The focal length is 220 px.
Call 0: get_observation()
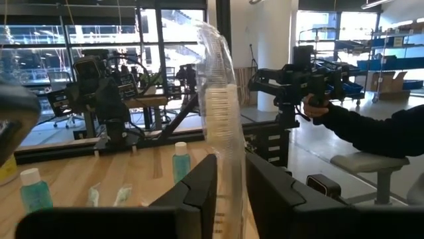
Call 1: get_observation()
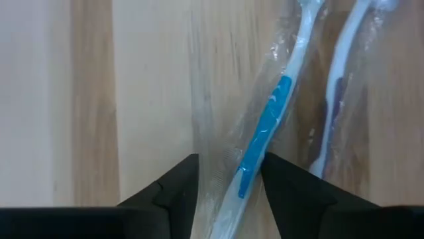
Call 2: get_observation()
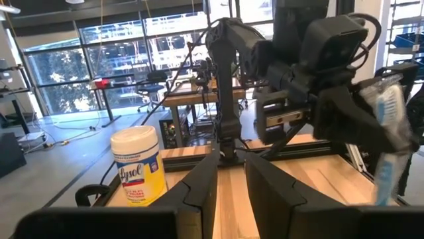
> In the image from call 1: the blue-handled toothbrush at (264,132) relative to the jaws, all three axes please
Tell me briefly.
1.4 centimetres right, 1.7 centimetres up and 0.5 centimetres back.
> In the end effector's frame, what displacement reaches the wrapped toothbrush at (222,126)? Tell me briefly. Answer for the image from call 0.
Estimate: 0.6 centimetres left, 1.6 centimetres up and 0.3 centimetres forward.
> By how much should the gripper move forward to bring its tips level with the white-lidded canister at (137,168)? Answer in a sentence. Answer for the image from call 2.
It's 31.9 centimetres.
